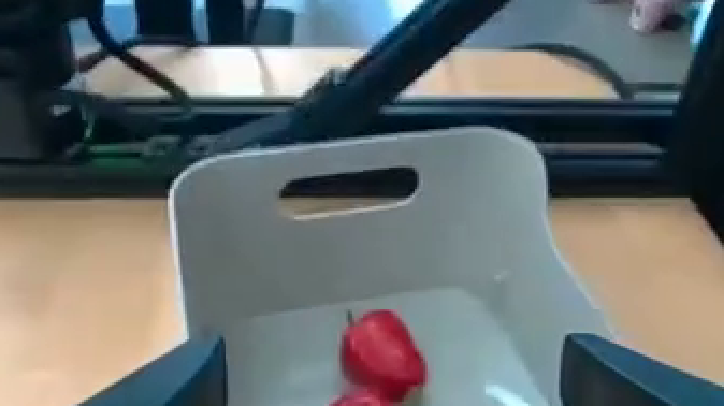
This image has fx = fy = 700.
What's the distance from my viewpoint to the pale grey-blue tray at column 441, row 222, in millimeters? Approximately 293 millimeters.
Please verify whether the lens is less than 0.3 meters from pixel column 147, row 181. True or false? False.
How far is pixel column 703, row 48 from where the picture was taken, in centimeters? Approximately 35.1 centimeters.
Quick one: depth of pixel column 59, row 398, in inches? Approximately 10.2 inches.
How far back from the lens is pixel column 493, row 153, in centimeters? Approximately 27.3 centimeters.
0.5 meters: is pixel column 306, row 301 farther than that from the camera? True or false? False.
